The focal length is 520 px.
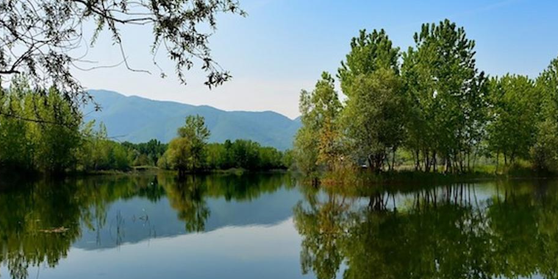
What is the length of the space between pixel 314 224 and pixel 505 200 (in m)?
14.2

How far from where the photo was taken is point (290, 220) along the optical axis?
78.7 ft

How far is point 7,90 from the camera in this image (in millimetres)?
5299

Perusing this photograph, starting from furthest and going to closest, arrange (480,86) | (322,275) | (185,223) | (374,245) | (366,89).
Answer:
1. (480,86)
2. (366,89)
3. (185,223)
4. (374,245)
5. (322,275)

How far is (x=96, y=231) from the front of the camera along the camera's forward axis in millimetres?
21204

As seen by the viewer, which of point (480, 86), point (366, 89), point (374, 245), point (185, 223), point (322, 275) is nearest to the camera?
point (322, 275)

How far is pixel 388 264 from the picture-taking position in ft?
45.2

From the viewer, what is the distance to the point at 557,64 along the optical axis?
60.1m

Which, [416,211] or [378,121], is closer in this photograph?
[416,211]

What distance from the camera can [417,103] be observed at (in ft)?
165

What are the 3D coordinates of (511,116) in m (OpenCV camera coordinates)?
(26.14, -2.62, 55.86)

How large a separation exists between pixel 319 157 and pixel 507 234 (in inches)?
1114

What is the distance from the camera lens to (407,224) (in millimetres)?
20342

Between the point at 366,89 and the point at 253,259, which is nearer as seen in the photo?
the point at 253,259

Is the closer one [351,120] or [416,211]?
[416,211]

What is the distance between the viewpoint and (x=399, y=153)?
6599 cm

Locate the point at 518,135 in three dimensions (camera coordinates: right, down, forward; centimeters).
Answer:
(2684, -43, 5587)

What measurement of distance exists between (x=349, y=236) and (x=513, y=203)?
14.0 meters

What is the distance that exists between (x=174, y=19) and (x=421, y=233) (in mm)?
15991

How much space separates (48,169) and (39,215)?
49851mm

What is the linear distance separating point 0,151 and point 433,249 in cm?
5943

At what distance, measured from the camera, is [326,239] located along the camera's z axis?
1802cm

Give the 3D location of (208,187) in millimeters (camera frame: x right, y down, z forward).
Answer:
(-6480, 4492, 49377)
